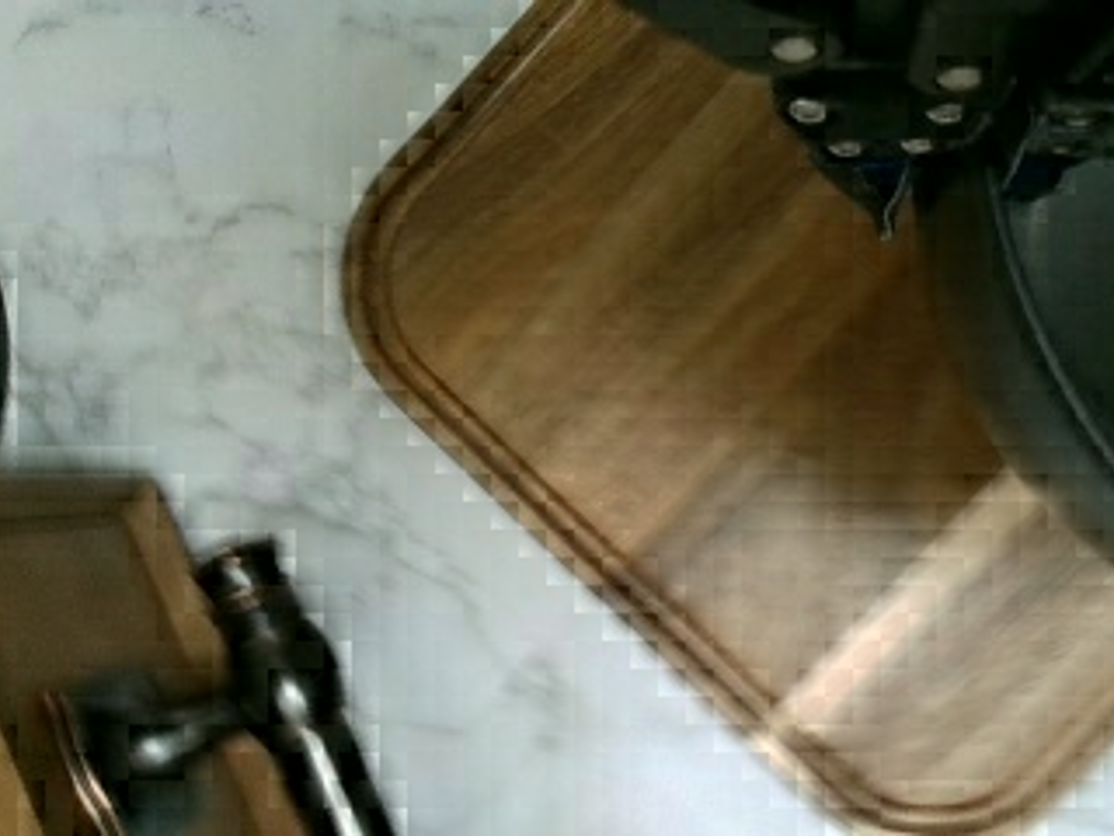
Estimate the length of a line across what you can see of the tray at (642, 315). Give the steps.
True size: about 30.4 cm
Edge pixels: (443, 110), (1104, 744)
Size in pixels = sqrt((1104 - 443)^2 + (744 - 110)^2) = 916 px
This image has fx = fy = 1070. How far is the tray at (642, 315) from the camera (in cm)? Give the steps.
Depth = focal length * true size / size in pixels = 1070 * 30.4 / 916 = 35.5 cm
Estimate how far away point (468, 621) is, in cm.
37.1
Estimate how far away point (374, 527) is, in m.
0.371
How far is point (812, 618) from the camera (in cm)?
35.8
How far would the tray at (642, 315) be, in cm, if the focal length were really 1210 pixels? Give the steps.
Depth = focal length * true size / size in pixels = 1210 * 30.4 / 916 = 40.2 cm
